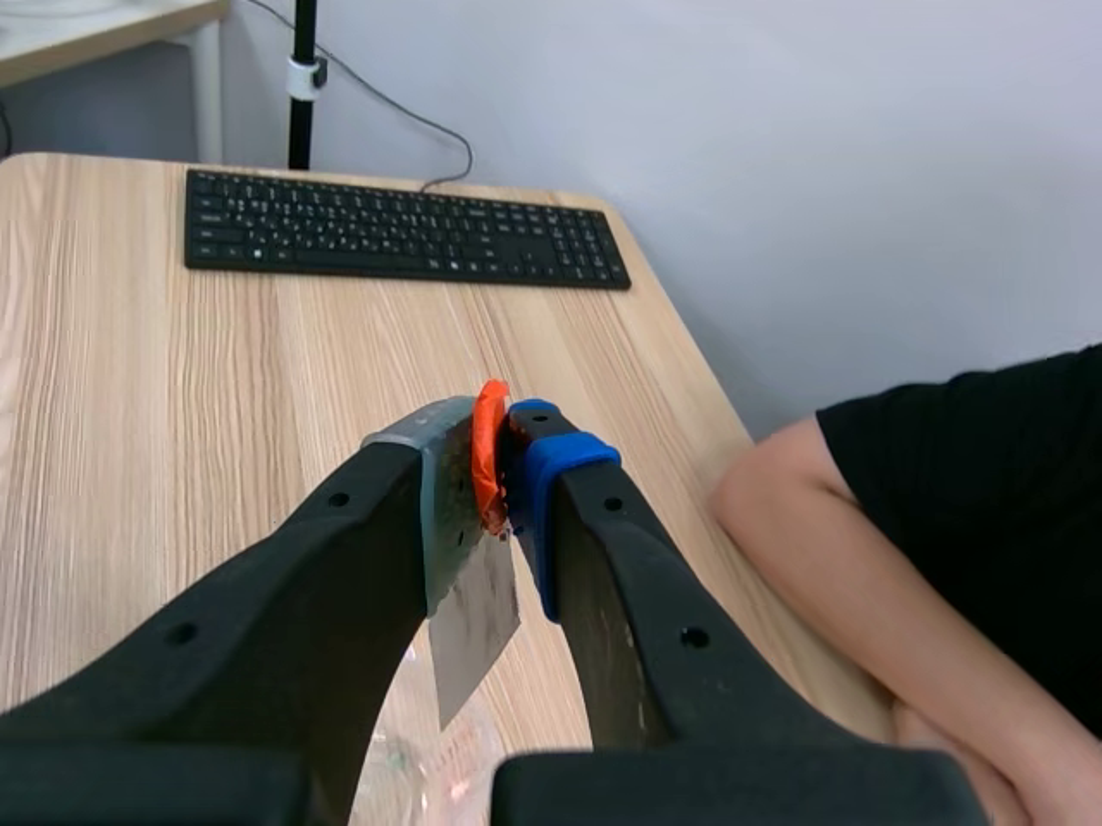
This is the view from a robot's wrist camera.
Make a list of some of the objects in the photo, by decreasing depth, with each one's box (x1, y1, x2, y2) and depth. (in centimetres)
- black metal pole: [288, 0, 317, 170]; 69.6 cm
- black keyboard: [184, 170, 630, 289]; 56.2 cm
- clear plastic container: [351, 644, 505, 826]; 36.9 cm

